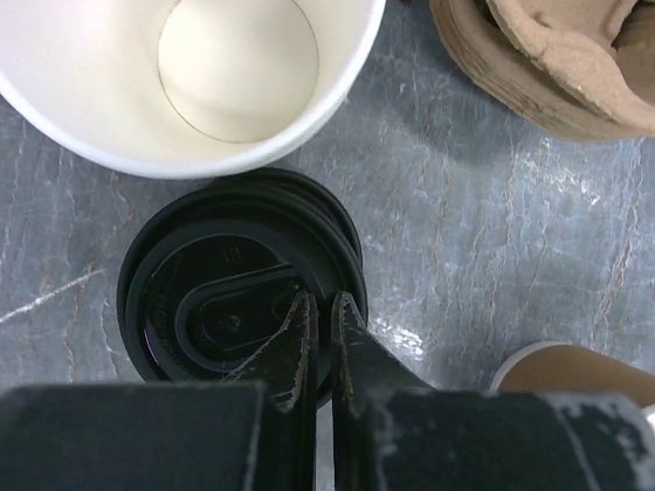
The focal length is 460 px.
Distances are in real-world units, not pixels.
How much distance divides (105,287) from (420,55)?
183mm

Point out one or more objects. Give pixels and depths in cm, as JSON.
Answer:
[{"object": "black sip lid", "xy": [211, 301], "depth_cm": 15.9}]

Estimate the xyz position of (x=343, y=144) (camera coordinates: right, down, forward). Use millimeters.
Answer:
(7, -47, 212)

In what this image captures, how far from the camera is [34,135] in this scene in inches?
8.21

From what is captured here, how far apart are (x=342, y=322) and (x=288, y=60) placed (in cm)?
11.2

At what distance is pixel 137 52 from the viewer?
157mm

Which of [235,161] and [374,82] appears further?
[374,82]

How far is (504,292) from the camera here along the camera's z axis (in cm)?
22.3

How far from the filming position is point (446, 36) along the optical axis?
164 mm

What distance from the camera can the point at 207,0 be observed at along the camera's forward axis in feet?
0.564

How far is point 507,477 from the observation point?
0.030 meters

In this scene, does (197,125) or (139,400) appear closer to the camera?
(139,400)

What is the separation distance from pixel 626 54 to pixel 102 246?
23.5 cm

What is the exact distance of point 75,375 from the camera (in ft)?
0.735

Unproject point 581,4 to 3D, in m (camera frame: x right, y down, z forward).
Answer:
(0.097, -0.092, 0.171)

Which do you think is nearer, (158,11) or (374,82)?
(158,11)

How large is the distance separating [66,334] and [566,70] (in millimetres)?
235

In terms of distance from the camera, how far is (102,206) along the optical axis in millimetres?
214
